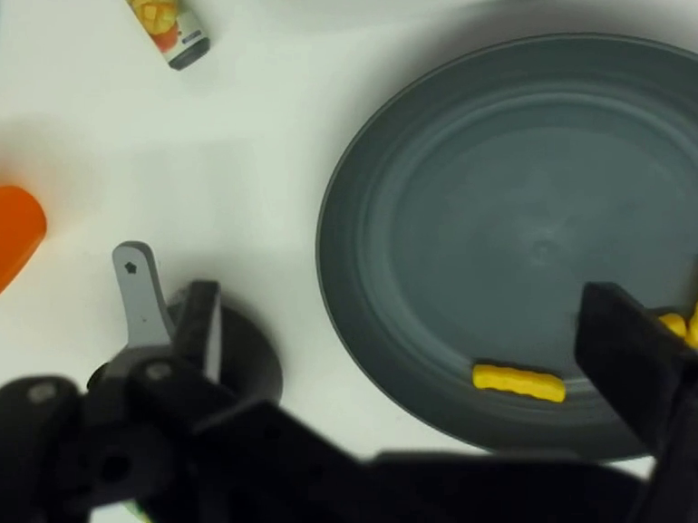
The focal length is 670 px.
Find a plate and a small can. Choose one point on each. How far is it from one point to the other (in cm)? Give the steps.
Plate: at (580, 159), depth ≈ 35.1 cm
Small can: at (166, 16), depth ≈ 36.7 cm
Gap across the image ≈ 23.5 cm
Depth gap = 36.7 − 35.1 = 1.6 cm
Straight-line distance = √(gap across the image² + depth gap²) = √(23.5² + 1.6²) = 23.6 cm
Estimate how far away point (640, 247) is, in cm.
35.8
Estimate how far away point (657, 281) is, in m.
0.361
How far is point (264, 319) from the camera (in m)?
0.465
